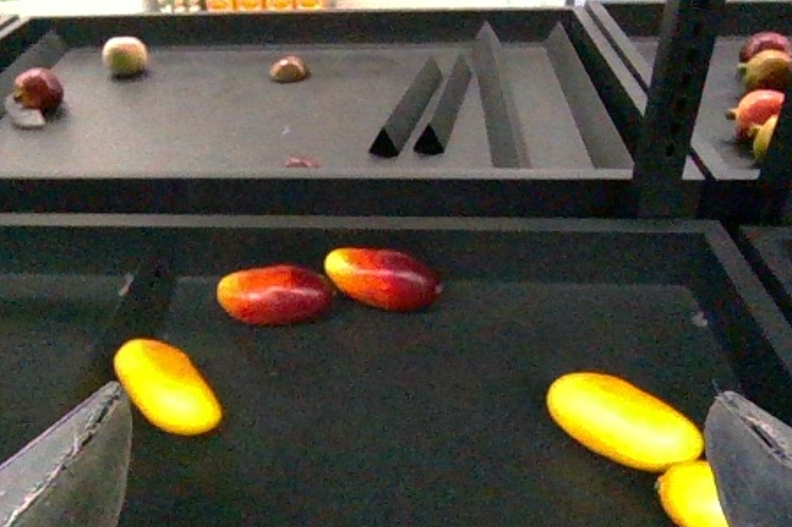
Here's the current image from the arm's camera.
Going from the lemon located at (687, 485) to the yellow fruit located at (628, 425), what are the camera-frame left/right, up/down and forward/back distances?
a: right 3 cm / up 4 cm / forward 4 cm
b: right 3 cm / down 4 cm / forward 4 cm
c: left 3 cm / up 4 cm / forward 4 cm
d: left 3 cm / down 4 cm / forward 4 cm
c
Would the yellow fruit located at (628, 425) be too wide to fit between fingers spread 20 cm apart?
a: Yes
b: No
b
